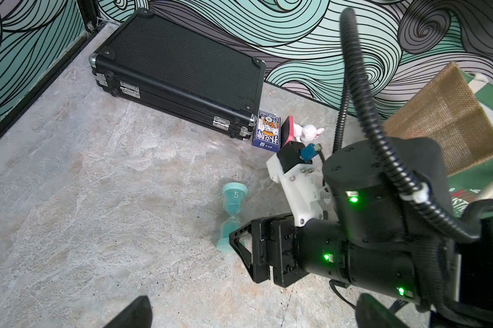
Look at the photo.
Relative to the end effector, the black case @ <158, 65> falls on the left.
In the wrist camera image, the vertical offset of the black case @ <158, 65> from the gripper's pointing line is 103 millimetres up.
In the gripper's forward direction, the gap from the tips to the black case @ <158, 65> measures 366 millimetres.
